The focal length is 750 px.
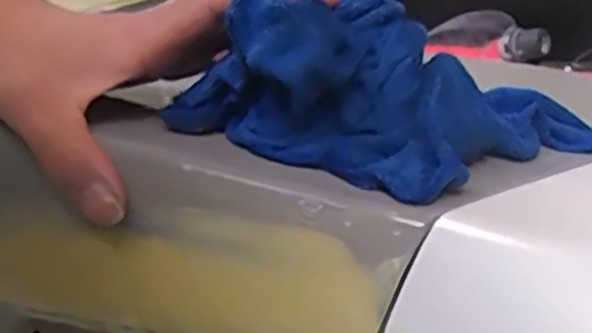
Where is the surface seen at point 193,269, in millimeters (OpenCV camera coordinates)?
(-42, 43, 317)

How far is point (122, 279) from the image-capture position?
1.092 ft

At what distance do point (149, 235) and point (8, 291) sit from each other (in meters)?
0.094

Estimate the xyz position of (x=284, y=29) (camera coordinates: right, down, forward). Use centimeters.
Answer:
(-0.4, -5.0, 27.7)

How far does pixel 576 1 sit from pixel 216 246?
1.104 m

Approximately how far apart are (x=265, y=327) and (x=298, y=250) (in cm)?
3.9

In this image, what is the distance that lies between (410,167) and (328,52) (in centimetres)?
5.9

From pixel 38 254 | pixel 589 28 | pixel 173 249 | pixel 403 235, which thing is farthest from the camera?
pixel 589 28

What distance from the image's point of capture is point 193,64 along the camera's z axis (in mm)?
401

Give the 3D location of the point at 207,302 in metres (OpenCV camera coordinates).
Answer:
(-0.037, 0.057, 0.318)

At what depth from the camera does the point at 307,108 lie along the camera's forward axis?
0.939 feet

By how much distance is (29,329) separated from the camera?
1.399ft

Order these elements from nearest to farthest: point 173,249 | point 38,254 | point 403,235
point 403,235 → point 173,249 → point 38,254

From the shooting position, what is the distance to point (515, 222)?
0.964ft

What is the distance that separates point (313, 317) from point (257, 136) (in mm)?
79

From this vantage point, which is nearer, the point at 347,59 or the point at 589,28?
the point at 347,59

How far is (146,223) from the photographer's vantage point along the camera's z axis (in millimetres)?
321

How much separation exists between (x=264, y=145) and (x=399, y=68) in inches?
2.56

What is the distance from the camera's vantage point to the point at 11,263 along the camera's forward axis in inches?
14.42

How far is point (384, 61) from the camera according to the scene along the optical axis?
11.97 inches

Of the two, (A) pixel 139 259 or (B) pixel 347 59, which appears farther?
(A) pixel 139 259

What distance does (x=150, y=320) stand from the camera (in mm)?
335
